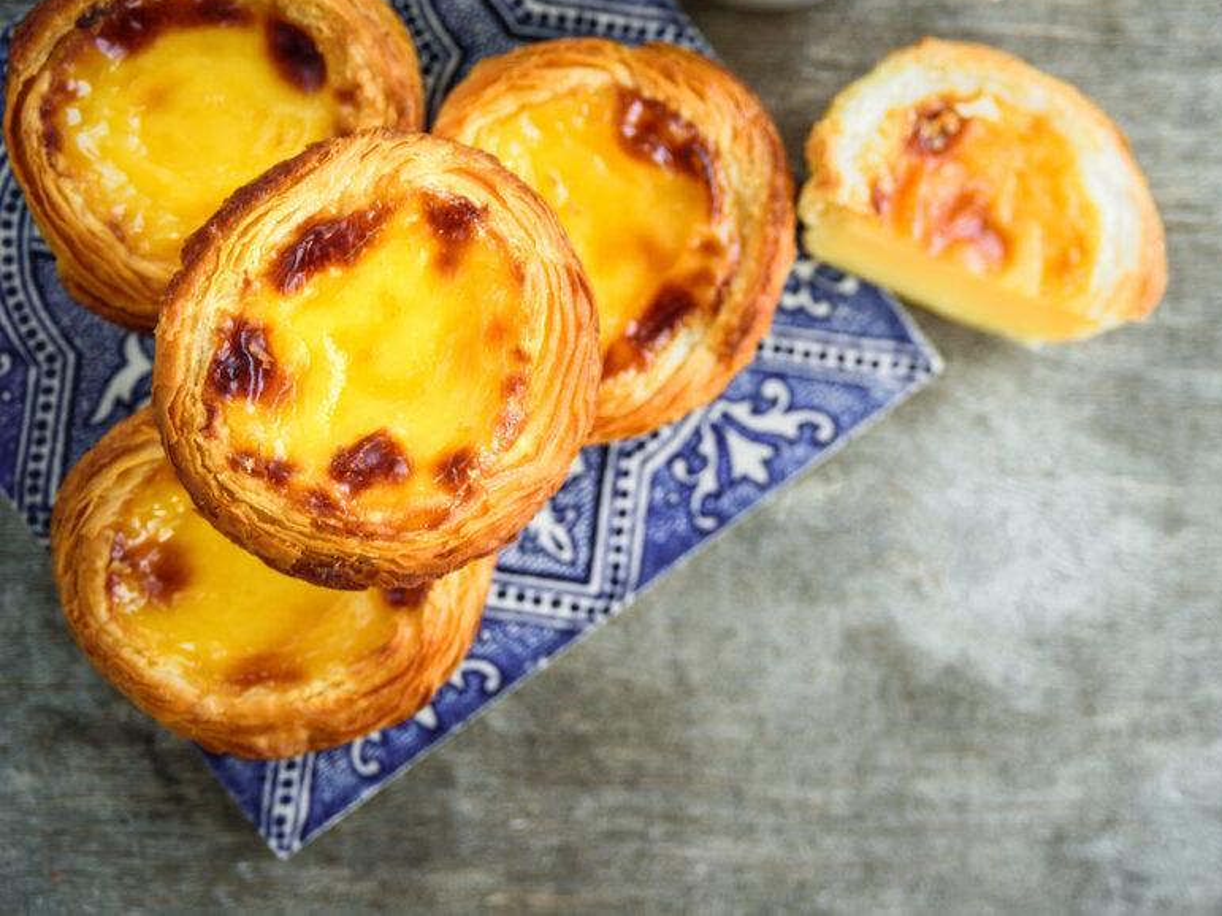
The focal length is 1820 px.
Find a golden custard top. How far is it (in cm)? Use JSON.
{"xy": [374, 360], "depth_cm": 29.6}
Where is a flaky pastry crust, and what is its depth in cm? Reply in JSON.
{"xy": [257, 374], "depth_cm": 29.1}
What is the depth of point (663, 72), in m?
0.34
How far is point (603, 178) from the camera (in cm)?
33.9
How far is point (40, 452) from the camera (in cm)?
36.4
